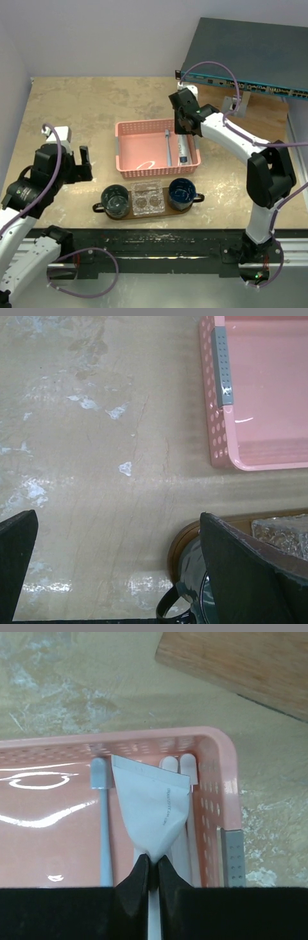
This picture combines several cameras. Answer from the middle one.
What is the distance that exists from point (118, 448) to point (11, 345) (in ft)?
0.593

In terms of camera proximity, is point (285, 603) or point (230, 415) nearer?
point (285, 603)

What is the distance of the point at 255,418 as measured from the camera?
0.369 metres

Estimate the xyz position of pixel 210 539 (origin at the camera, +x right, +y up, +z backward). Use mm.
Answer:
(25, -32, -128)

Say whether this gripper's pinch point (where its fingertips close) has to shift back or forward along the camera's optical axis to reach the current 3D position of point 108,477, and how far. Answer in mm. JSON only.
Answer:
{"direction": "forward", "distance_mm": 186}

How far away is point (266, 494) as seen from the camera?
0.367 meters

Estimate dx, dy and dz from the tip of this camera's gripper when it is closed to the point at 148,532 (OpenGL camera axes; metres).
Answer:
(0.012, -0.051, -0.190)

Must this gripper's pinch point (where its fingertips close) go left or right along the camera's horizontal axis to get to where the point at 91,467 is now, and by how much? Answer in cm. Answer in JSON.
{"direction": "left", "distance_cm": 5.6}

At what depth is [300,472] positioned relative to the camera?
1.239 feet

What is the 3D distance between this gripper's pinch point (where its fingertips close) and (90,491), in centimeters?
19.0

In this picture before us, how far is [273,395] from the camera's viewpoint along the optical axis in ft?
1.232

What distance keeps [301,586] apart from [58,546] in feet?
0.983

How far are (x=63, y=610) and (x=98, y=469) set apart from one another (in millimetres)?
171

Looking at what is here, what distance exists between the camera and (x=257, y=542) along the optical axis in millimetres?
102

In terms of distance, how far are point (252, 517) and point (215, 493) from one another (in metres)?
0.053

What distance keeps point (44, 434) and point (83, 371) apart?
0.091 metres

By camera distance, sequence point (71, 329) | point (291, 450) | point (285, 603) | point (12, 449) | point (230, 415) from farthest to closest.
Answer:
point (291, 450), point (71, 329), point (12, 449), point (230, 415), point (285, 603)

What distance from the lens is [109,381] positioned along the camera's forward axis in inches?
13.41

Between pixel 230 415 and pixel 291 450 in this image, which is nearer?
pixel 230 415

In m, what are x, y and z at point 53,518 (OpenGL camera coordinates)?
(-0.119, -0.057, -0.318)

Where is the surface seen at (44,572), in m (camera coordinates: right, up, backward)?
(-0.128, -0.120, -0.312)

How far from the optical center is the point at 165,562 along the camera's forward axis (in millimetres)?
339

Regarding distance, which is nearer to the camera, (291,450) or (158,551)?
(158,551)

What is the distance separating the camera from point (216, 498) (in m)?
0.355

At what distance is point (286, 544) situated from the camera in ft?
0.861

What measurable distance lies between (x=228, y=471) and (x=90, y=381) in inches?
8.10

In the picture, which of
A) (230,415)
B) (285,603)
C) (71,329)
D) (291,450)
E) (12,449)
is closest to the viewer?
(285,603)
